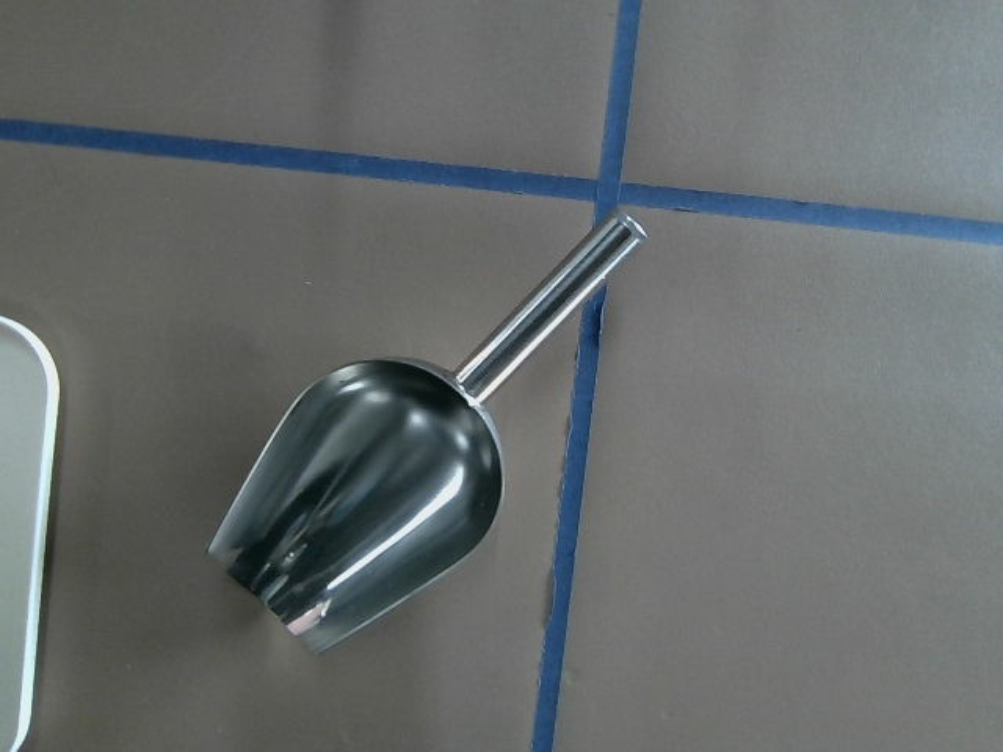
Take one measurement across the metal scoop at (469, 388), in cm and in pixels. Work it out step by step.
Real size ≈ 23.4 cm
Opposite edges: (261, 597), (635, 223)
Size in the image = sqrt((635 - 261)^2 + (597 - 223)^2) = 529 px
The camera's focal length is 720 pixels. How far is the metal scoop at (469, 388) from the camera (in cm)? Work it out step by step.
Depth = focal length * real size / size in the image = 720 * 23.4 / 529 = 31.8 cm
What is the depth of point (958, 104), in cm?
33.4
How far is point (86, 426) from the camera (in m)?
0.344
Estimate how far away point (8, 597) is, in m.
0.344
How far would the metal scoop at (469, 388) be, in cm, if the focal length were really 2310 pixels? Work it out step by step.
Depth = focal length * real size / size in the image = 2310 * 23.4 / 529 = 102.2 cm
